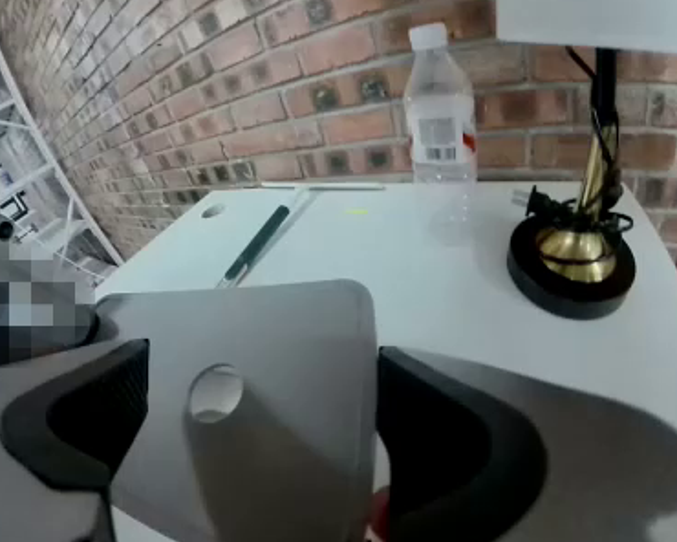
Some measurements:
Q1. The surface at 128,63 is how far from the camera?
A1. 39.9 centimeters

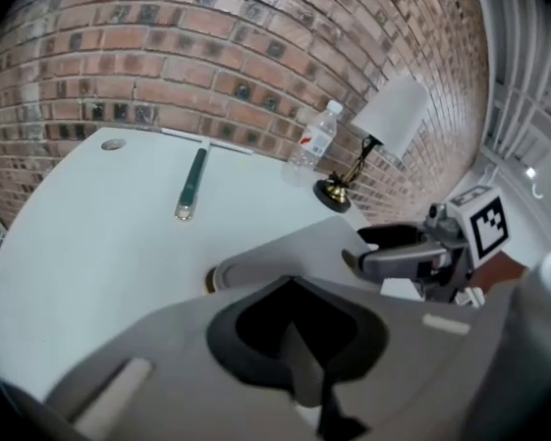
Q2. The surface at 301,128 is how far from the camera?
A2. 40.0 centimeters

